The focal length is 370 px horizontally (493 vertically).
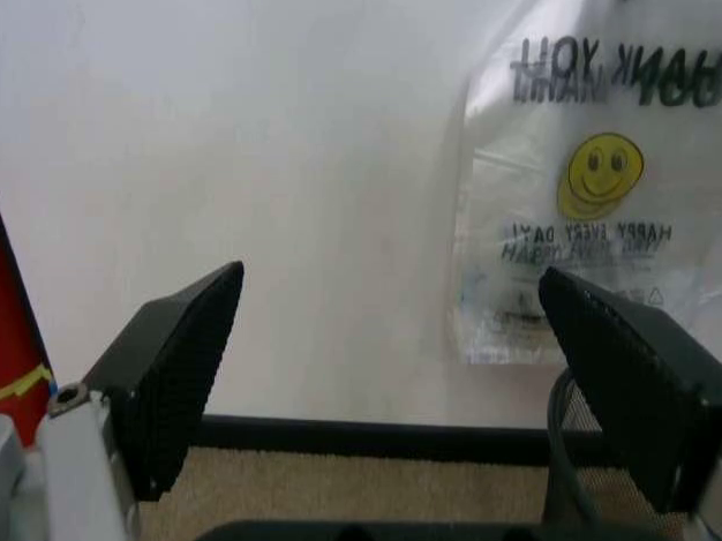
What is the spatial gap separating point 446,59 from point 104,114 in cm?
42.5

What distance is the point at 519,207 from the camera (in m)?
0.434

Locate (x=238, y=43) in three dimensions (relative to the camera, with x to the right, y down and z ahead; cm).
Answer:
(-14.3, -19.9, 43.4)

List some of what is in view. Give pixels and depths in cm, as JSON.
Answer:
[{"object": "bag", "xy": [581, 226], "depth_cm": 44.6}]

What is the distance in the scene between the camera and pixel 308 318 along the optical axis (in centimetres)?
54.8

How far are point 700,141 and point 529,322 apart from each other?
0.776 ft

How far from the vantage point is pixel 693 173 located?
0.430 m

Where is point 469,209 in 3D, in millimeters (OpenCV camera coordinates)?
(129, -54, 441)

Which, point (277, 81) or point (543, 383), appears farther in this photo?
point (543, 383)

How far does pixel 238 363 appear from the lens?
578 mm

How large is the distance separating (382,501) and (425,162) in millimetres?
381

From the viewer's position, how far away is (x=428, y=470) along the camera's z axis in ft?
1.983

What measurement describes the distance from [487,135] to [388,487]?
41.6 cm

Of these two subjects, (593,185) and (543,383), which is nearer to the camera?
(593,185)

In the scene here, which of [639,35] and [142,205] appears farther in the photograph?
[142,205]

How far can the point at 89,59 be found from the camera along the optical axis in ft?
1.467

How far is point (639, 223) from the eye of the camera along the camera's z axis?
451 mm

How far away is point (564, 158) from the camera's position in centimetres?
42.0
